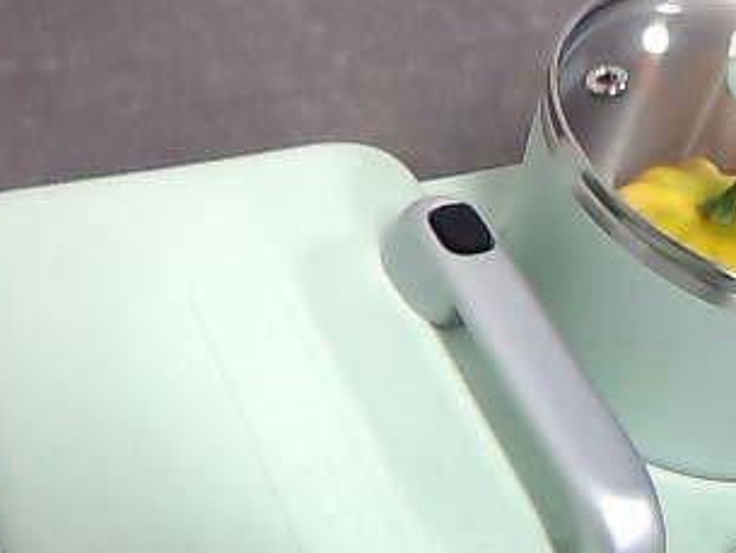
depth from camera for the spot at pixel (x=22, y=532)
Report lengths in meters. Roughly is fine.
Approx. 0.29 metres
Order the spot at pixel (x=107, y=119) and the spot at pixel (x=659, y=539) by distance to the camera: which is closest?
The spot at pixel (x=659, y=539)
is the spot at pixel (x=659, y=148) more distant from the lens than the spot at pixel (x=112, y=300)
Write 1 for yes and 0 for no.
1
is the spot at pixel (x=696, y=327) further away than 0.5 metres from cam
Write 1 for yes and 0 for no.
0
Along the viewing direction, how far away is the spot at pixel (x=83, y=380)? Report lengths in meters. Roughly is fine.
Approx. 0.32 metres
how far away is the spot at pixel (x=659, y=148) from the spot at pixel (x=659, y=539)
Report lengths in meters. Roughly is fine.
Approx. 0.19 metres
